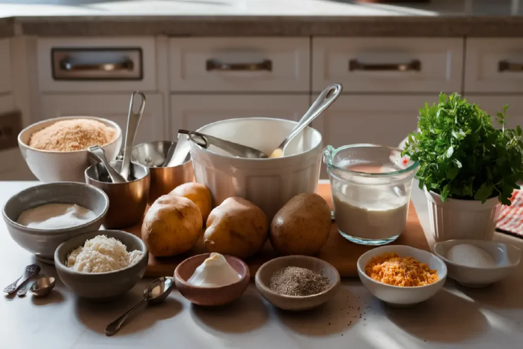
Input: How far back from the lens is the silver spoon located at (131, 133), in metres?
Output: approx. 1.775 metres
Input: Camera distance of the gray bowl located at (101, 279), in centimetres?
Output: approx. 142.7 centimetres
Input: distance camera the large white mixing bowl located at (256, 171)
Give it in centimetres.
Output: approx. 163.6 centimetres
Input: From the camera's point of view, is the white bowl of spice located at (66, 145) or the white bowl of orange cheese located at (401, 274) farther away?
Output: the white bowl of spice
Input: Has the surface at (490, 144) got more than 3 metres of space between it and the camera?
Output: nope
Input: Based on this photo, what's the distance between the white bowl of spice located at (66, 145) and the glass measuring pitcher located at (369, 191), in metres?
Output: approx. 0.543 metres
